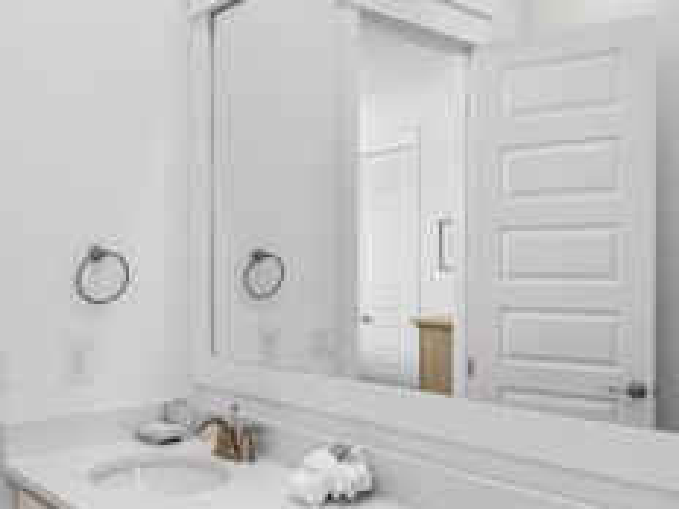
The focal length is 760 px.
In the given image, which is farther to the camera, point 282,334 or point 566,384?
point 282,334

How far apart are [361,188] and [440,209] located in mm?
259

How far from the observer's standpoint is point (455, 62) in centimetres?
158

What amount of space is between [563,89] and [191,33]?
1.25 m

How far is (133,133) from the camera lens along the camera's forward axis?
2122 millimetres

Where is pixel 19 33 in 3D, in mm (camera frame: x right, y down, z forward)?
(-821, -564, 1887)

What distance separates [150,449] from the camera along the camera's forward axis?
78.4 inches

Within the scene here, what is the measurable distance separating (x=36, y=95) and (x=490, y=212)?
1201 mm

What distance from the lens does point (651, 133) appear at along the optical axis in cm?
128

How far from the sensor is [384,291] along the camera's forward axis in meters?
1.75

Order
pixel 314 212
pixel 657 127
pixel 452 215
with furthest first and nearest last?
pixel 314 212, pixel 452 215, pixel 657 127

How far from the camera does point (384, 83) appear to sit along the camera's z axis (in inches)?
69.2

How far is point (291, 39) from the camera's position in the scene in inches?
78.4

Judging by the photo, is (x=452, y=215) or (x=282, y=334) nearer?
(x=452, y=215)

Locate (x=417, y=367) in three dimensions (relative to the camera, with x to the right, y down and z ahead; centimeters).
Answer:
(16, 24, 165)

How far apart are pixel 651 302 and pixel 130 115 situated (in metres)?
1.47

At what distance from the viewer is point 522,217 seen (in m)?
1.47

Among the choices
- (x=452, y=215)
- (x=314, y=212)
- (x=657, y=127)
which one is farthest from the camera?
(x=314, y=212)

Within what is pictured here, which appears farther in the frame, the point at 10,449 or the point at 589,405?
the point at 10,449

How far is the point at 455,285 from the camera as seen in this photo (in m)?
1.59

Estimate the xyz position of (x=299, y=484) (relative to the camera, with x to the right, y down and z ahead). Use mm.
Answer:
(-87, 477, 1574)

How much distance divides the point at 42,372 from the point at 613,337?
4.58 ft

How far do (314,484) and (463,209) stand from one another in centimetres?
65
